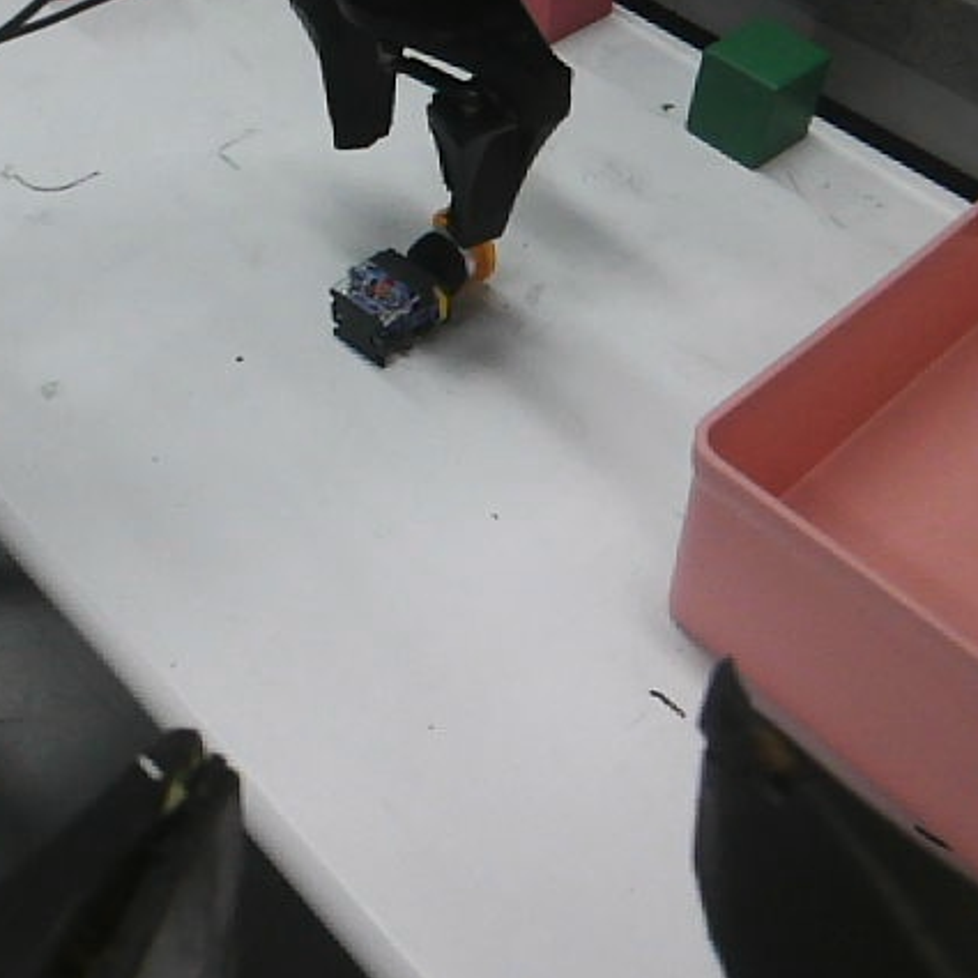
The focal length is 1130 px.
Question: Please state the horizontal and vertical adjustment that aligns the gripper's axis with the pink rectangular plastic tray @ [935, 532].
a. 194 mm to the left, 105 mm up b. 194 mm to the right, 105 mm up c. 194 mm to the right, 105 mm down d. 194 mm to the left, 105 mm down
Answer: c

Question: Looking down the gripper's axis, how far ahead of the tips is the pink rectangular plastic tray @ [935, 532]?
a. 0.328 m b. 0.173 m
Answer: a

